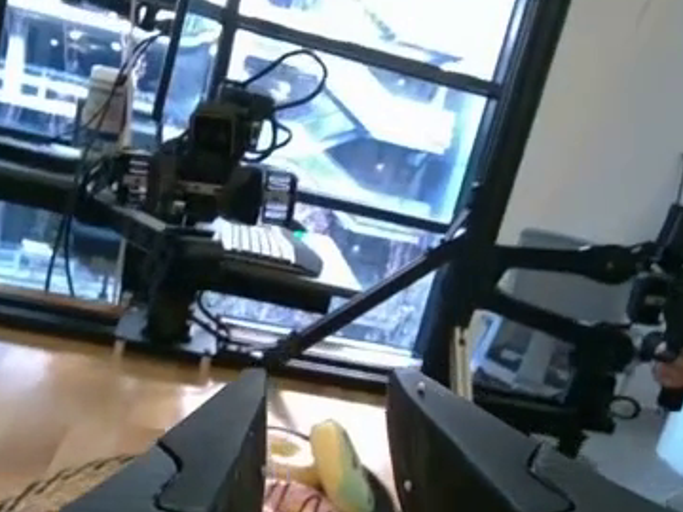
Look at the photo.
If I'm looking through this camera, how far away is pixel 42,196 (m)? Leave out the unit.
1.02
Report the depth value at pixel 23,74. Report lengths in m. Leave out the unit.
3.03
Work out how far pixel 676,393 is from pixel 55,97. Report lengths in m. Leave out the unit.
3.11
how far is it pixel 568,164 to pixel 258,310
Report lengths in m. Leave out the unit.
2.61
